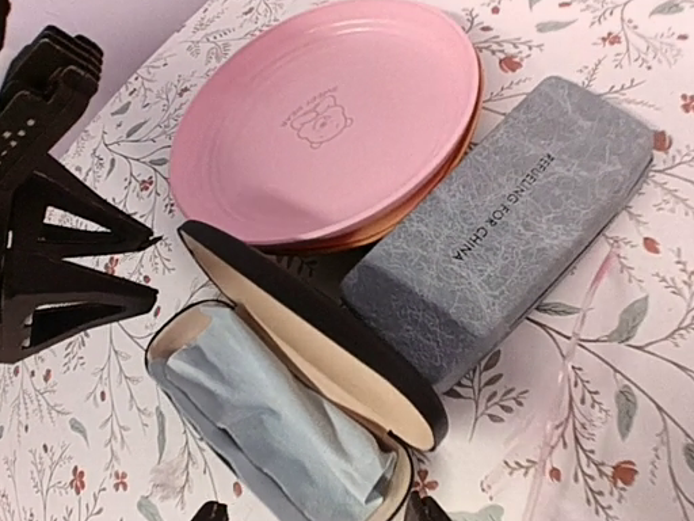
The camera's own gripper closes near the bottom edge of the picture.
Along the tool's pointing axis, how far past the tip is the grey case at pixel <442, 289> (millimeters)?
Looks like 100 millimetres.
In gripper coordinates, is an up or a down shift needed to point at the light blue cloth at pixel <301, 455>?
It's down in the gripper's frame.
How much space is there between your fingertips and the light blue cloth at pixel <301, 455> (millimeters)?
112 millimetres, roughly.
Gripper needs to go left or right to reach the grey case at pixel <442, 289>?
right
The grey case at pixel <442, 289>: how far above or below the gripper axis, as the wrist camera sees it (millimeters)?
Moving 8 millimetres up aligns it.
